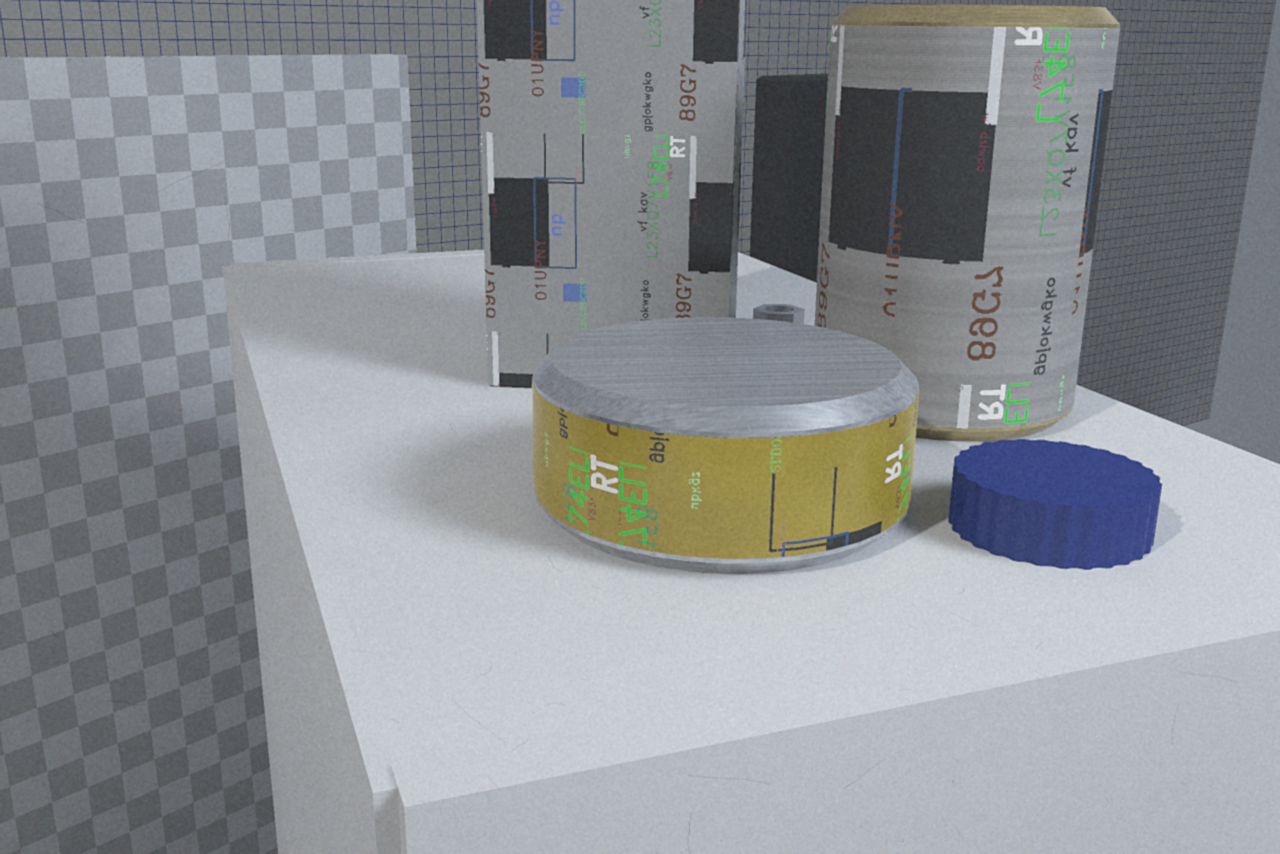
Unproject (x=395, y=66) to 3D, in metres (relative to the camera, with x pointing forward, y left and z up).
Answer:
(0.808, 0.160, 0.236)

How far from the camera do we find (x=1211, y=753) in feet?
0.752

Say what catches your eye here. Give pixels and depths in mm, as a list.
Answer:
- cap [1054, 503]: 249 mm

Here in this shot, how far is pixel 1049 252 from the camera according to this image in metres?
0.313

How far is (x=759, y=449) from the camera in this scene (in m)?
0.236

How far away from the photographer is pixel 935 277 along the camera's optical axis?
1.029 feet

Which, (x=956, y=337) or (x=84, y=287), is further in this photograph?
(x=84, y=287)

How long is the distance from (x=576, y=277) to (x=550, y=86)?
5.4 cm

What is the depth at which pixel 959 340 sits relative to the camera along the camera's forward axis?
12.47 inches

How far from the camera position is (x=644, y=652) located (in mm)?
216

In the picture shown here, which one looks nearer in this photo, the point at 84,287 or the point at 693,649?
the point at 693,649

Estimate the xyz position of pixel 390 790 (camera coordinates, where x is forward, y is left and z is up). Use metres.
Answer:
(0.177, 0.036, -0.052)

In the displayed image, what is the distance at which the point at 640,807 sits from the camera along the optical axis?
0.611ft

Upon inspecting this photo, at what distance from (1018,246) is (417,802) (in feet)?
0.689

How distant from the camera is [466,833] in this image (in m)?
0.177

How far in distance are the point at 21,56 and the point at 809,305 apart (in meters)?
2.175

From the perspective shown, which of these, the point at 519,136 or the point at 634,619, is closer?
the point at 634,619

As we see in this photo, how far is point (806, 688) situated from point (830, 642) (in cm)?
1.8
